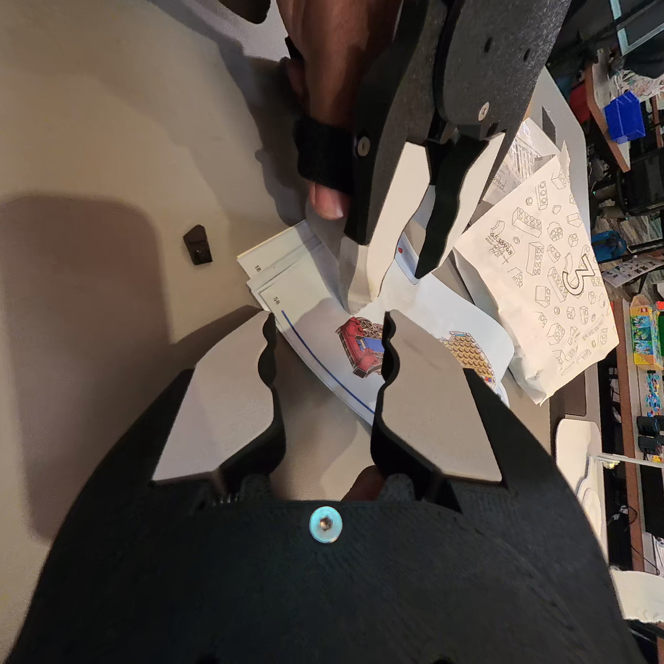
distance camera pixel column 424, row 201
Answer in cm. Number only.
18.3
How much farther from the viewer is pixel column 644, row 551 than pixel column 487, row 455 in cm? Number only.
95.9
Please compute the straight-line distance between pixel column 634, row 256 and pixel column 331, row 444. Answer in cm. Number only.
464.8
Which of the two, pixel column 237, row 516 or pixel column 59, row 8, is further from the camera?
pixel column 59, row 8
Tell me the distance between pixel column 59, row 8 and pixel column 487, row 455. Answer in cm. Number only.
21.7
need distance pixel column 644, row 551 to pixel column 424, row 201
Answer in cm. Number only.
164.0
